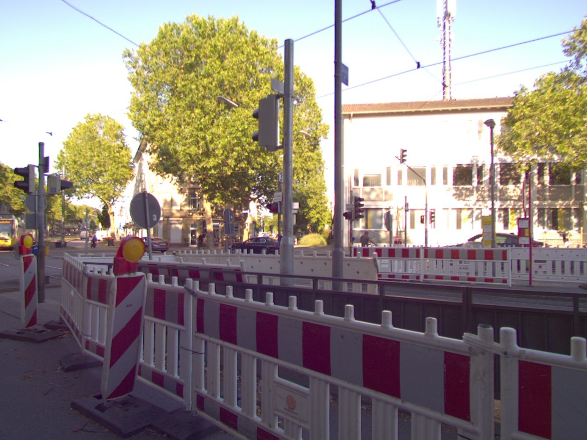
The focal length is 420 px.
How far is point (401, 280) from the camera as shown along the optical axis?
12.8 feet

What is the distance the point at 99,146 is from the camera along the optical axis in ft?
218

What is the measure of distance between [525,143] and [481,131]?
9.69m

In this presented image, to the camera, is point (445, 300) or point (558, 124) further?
point (558, 124)

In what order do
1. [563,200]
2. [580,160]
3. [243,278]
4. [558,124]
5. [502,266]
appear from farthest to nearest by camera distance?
1. [563,200]
2. [580,160]
3. [558,124]
4. [502,266]
5. [243,278]

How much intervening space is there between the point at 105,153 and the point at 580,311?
186 feet

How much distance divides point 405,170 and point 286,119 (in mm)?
35251

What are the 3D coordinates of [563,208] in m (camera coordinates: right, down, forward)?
(22.32, -0.90, 37.93)

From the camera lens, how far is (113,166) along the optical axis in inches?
2138

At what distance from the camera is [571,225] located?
123 feet

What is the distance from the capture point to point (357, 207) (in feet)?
68.0

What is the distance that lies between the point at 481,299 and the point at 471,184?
97.6 feet

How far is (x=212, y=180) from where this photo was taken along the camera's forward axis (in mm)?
37511

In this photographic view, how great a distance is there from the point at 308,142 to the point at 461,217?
66.0 ft

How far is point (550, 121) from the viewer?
27543 millimetres

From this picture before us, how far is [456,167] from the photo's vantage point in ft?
138

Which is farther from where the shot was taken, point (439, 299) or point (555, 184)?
point (555, 184)

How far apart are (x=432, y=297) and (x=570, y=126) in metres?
21.7

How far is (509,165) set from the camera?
3785 centimetres

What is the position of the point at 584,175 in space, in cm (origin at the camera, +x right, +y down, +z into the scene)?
(2355, -348, 3736)

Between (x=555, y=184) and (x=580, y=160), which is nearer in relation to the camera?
(x=580, y=160)

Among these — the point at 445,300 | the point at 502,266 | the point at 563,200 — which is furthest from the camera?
the point at 563,200

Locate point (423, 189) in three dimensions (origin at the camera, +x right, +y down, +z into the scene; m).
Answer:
(11.20, -2.60, 38.37)
